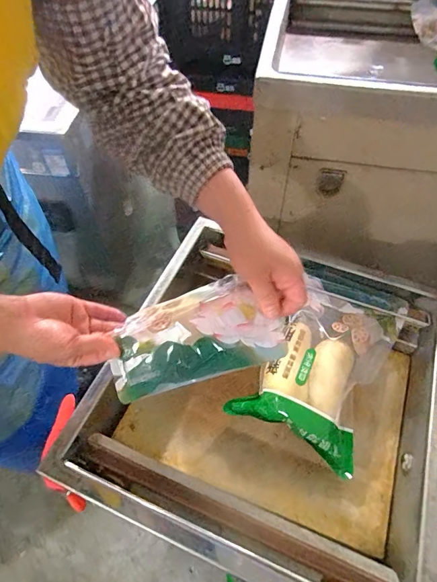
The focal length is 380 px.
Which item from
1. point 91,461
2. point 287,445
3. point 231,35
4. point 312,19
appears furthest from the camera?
point 231,35

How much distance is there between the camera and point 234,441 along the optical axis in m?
0.52

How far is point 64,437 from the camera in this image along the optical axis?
436 millimetres

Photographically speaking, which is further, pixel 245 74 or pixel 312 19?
pixel 245 74

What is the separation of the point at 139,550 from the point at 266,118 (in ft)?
3.23

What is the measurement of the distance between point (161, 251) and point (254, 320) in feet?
3.53

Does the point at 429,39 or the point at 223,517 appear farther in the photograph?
the point at 429,39

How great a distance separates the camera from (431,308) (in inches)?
21.55

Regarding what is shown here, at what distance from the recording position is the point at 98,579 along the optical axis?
87.8cm

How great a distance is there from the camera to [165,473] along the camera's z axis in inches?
17.38

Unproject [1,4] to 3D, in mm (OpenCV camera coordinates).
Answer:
(-116, -153, 202)

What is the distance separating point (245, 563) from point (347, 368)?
26.5 centimetres

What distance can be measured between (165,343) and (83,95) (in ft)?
0.85

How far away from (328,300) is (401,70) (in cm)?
45.2

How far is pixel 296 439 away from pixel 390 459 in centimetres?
12.4

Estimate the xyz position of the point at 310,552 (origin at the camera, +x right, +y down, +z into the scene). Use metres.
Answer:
(0.096, 0.272, 0.393)

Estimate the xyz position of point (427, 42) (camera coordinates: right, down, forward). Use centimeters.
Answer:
(36.2, -42.9, 65.2)

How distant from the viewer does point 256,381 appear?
1.887 feet

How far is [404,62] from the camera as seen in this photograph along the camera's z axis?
676mm

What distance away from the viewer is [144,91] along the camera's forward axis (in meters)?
0.37

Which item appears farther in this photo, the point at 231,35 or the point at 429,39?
the point at 231,35

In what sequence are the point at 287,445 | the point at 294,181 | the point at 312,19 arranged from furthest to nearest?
1. the point at 312,19
2. the point at 294,181
3. the point at 287,445

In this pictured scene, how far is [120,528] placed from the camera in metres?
0.93
